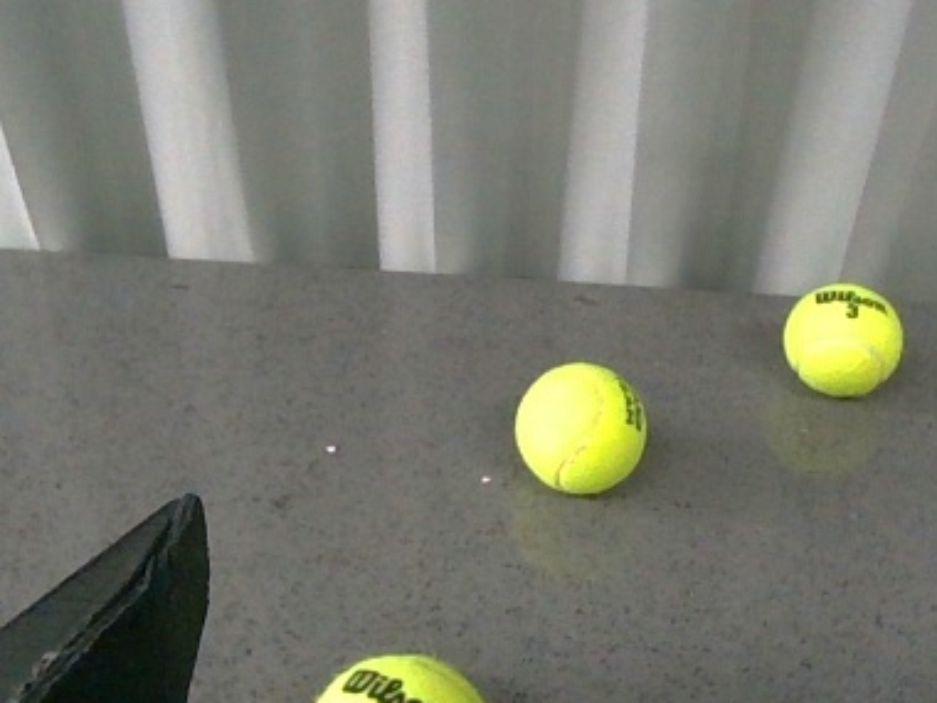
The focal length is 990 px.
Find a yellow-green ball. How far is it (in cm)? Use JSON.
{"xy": [844, 329], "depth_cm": 57.5}
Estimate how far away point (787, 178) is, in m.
0.672
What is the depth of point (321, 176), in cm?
70.7
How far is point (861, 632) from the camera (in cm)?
44.4
